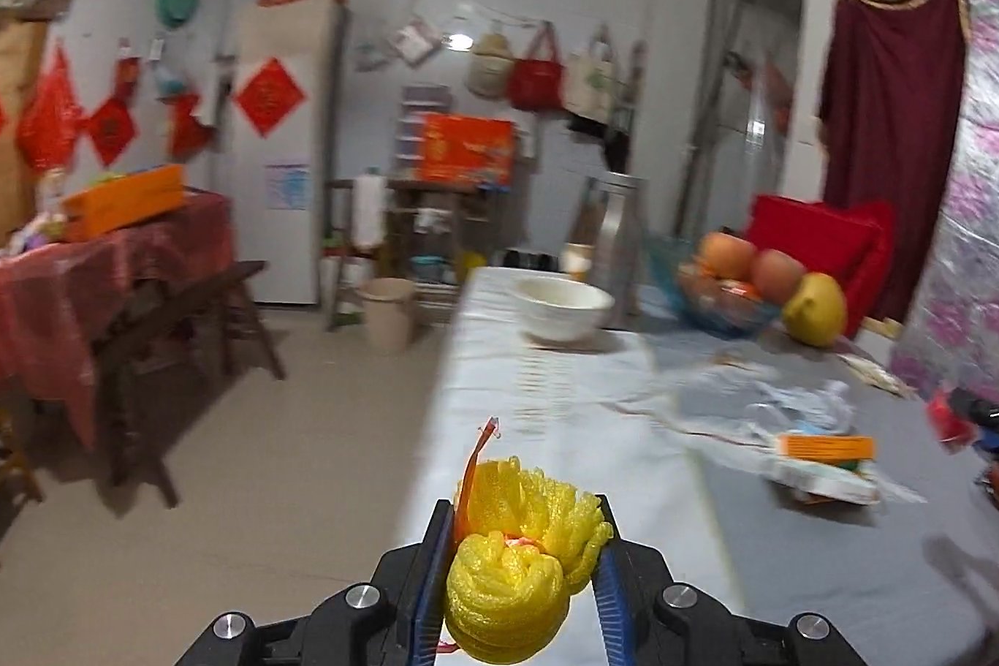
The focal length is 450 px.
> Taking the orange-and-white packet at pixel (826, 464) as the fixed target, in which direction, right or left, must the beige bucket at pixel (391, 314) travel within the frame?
right
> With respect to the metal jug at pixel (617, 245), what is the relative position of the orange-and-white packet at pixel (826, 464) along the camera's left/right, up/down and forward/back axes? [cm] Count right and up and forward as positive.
[15.2, -25.9, -21.7]
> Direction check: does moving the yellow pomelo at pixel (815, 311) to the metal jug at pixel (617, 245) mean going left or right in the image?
left
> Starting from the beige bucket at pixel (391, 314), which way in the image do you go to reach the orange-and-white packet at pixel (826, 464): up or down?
down
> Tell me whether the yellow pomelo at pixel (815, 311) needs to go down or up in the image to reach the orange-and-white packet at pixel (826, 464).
down
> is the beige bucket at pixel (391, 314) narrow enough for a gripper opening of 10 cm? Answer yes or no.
No.
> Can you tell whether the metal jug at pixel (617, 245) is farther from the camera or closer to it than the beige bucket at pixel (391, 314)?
closer
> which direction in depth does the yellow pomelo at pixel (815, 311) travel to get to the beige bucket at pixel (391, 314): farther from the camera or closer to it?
farther
